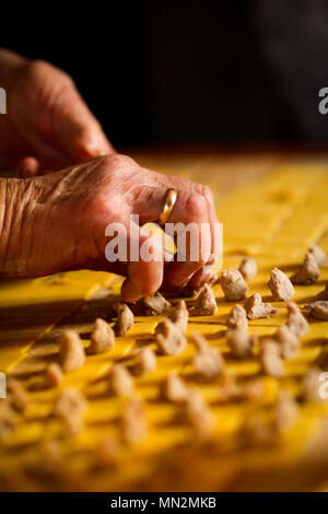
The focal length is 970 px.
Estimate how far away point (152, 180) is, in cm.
46.6
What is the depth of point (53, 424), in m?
0.384
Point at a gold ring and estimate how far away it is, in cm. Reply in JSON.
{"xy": [167, 207], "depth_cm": 45.5}
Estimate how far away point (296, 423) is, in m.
0.375
